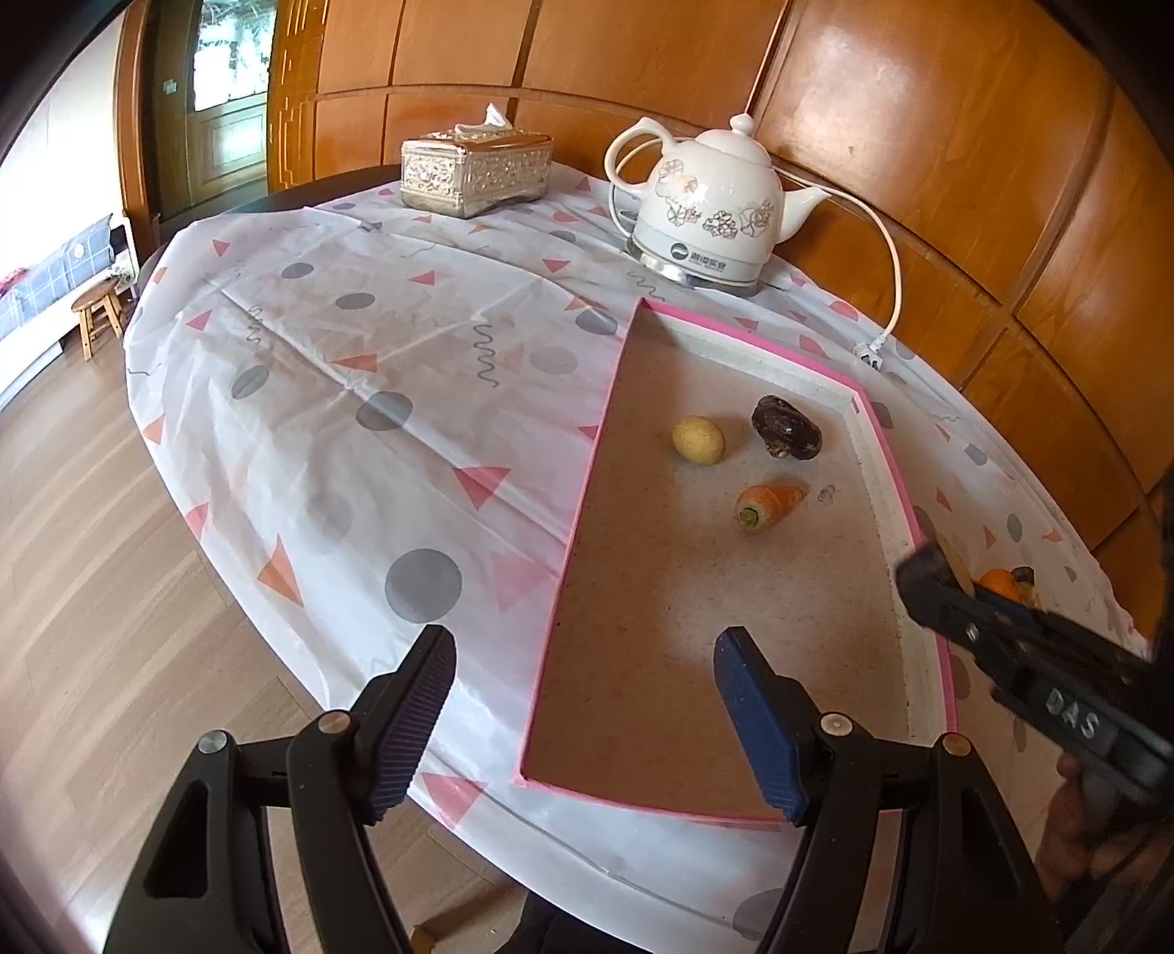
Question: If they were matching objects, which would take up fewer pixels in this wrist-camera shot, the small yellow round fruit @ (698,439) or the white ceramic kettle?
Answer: the white ceramic kettle

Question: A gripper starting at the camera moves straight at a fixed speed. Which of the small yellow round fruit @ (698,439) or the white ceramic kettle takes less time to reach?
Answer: the small yellow round fruit

